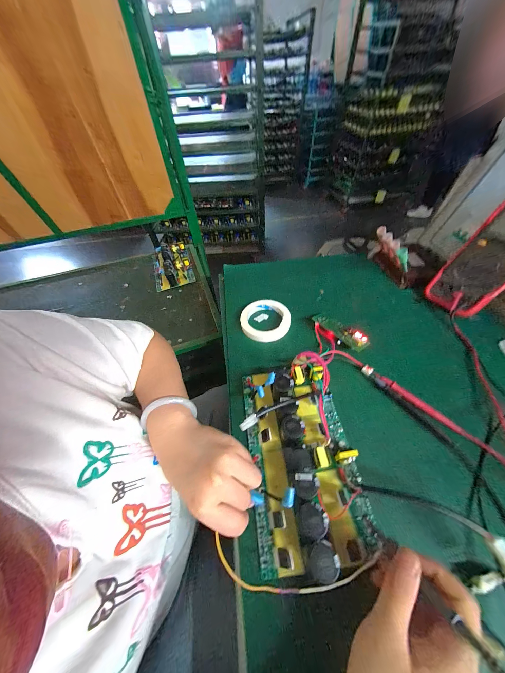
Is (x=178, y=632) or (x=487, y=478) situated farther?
(x=178, y=632)

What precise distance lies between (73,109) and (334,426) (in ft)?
2.963

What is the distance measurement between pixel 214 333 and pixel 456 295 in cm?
52.9

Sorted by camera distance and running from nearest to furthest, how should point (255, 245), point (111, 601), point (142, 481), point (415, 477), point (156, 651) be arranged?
1. point (111, 601)
2. point (142, 481)
3. point (415, 477)
4. point (156, 651)
5. point (255, 245)

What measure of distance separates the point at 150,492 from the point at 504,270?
641mm

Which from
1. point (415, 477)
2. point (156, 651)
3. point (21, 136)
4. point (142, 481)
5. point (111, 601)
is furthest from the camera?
point (21, 136)

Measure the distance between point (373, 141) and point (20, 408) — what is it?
2813 mm

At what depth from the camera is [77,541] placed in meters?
0.189

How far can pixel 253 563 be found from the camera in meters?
0.242

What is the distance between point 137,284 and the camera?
0.773m

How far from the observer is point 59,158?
1.936 feet

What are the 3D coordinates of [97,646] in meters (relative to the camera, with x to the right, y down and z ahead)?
(-0.121, 0.243, 0.167)

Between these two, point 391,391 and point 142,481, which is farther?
point 391,391

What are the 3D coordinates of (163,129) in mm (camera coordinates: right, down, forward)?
(-272, -631, 651)

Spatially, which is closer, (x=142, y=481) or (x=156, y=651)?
(x=142, y=481)

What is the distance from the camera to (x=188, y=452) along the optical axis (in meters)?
0.225

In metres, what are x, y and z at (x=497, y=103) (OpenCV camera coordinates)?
(1.777, -1.688, 1.550)

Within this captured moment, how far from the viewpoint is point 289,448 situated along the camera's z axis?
11.19 inches

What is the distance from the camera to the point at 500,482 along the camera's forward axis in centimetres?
26.6

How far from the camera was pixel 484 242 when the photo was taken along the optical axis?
0.379 m

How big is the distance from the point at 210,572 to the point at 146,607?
0.759ft

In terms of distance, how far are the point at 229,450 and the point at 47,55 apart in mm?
843

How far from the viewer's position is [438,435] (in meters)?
0.304
